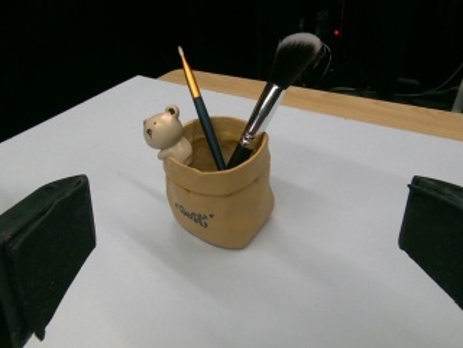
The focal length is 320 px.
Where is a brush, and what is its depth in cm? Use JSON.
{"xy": [298, 50], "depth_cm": 19.2}
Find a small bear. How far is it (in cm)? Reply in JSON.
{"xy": [164, 129], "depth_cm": 20.6}
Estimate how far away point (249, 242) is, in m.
0.24
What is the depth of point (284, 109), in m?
0.40
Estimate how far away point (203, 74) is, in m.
0.60
